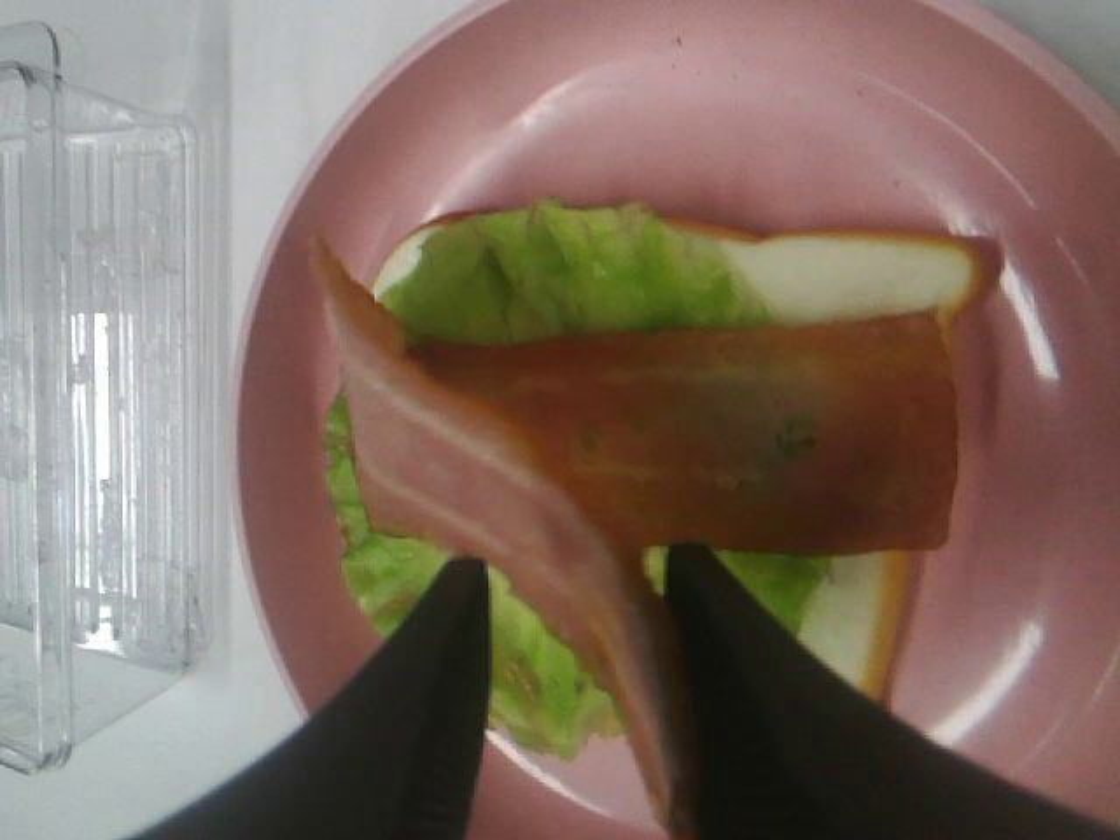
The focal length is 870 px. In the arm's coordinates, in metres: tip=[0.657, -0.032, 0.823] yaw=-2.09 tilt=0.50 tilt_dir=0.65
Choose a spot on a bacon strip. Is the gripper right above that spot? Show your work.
Bacon strip: at (763, 438)
Where the gripper would land: (676, 511)
Error right in the image ≈ 0.015 m
Error up in the image ≈ 0.016 m
Image right, in the arm's axes = (cos(yaw), sin(yaw)) = (cos(-2.09), sin(-2.09)) = (-0.496, -0.868)
Image up, in the arm's axes = (-sin(yaw), cos(yaw)) = (0.868, -0.496)
Move = error right · image right + error up · image up = 0.015 · (-0.496, -0.868) + 0.016 · (0.868, -0.496) = (0.006, -0.021) m
New position = tip + move = (0.657, -0.032) + (0.006, -0.021) = (0.663, -0.053) m
Length of the move = √(0.006² + (-0.021)²) = 0.022 m
Lined up (within 0.02 m)? 0.022 ≥ 0.02, so no
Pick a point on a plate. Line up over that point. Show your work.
Plate: at (760, 114)
Where the gripper would land: (676, 511)
Error right in the image ≈ 0.005 m
Error up in the image ≈ 0.076 m
Image right, in the arm's axes = (cos(yaw), sin(yaw)) = (cos(-2.09), sin(-2.09)) = (-0.496, -0.868)
Image up, in the arm's axes = (-sin(yaw), cos(yaw)) = (0.868, -0.496)
Move = error right · image right + error up · image up = 0.005 · (-0.496, -0.868) + 0.076 · (0.868, -0.496) = (0.063, -0.042) m
New position = tip + move = (0.657, -0.032) + (0.063, -0.042) = (0.720, -0.074) m
Length of the move = √(0.063² + (-0.042)²) = 0.076 m
Lined up to begin with (within 0.02 m)? 0.076 ≥ 0.02, so no
